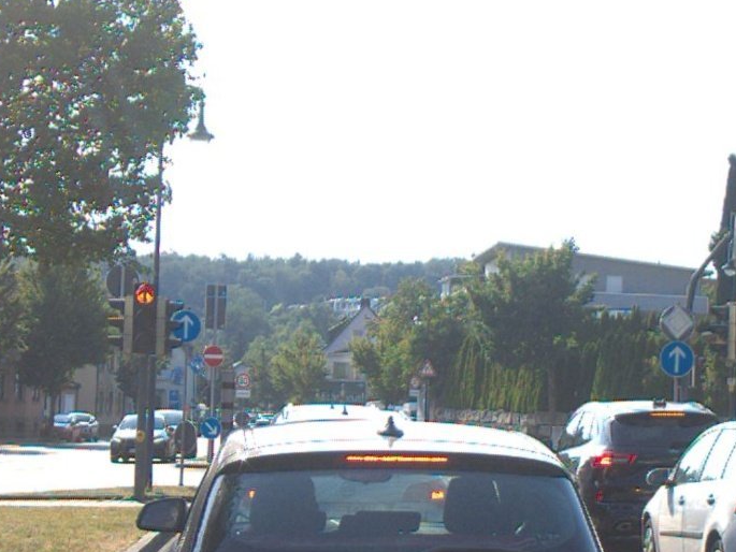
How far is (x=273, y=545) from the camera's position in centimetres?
518

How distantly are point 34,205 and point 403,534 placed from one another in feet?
38.2

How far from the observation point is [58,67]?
618 inches

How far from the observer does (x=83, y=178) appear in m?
16.1

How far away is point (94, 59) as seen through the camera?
55.5 ft

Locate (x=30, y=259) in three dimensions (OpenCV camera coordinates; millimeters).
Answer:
(-3479, -157, 17882)

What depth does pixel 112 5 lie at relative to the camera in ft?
59.1

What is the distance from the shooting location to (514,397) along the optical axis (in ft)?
228

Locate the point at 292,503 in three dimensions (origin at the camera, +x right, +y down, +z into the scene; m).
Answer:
(-0.28, 0.80, 6.39)

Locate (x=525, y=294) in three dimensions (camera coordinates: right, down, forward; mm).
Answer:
(5654, 650, 62310)

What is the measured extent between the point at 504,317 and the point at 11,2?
46489 millimetres

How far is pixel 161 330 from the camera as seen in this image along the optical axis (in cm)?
2902

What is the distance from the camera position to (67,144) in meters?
17.1

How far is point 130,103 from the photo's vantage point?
19582mm

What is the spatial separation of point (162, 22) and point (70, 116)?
1453 millimetres
